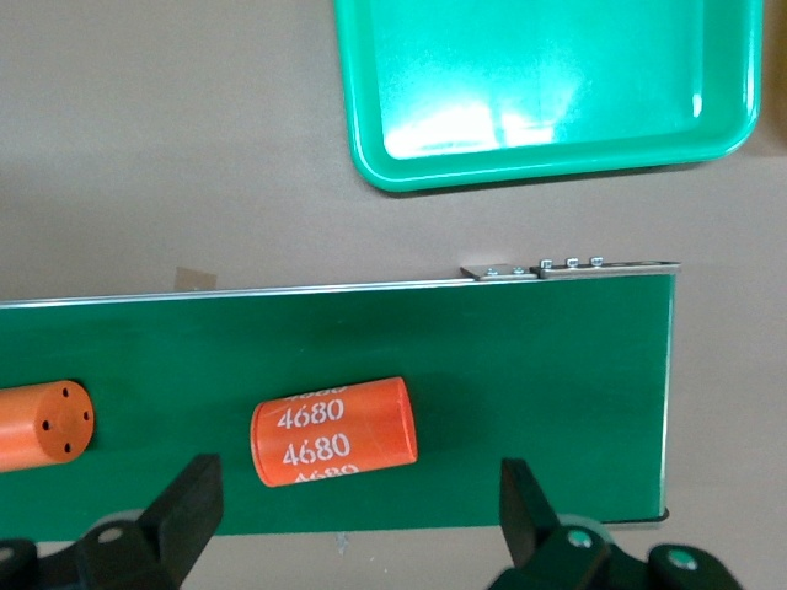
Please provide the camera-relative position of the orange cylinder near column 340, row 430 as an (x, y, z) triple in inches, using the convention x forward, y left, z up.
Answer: (9.3, 1.1, -2.6)
